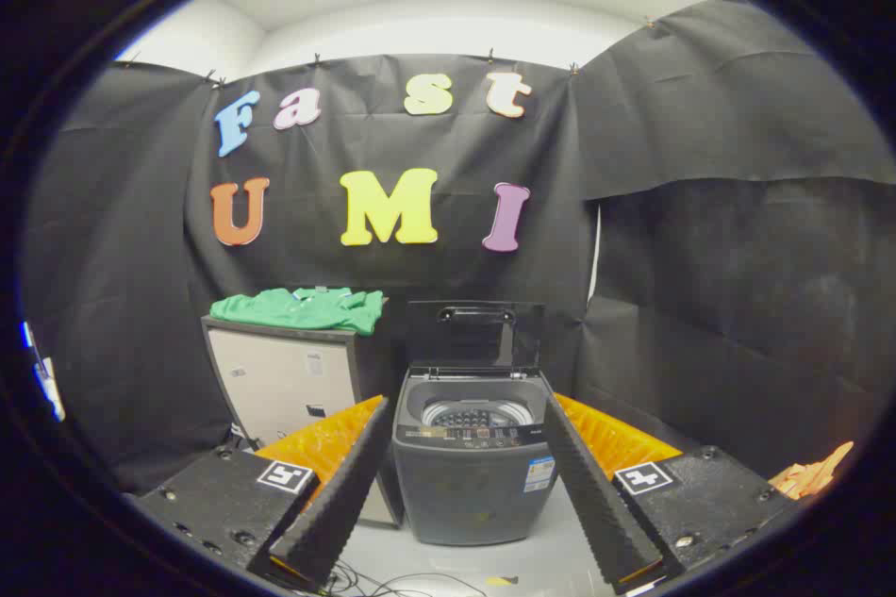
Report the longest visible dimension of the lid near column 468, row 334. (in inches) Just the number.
13.9

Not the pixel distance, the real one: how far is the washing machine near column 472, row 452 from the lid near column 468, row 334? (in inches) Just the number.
14.3

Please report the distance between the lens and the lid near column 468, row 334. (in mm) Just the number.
789

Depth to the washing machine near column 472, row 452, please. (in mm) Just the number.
503

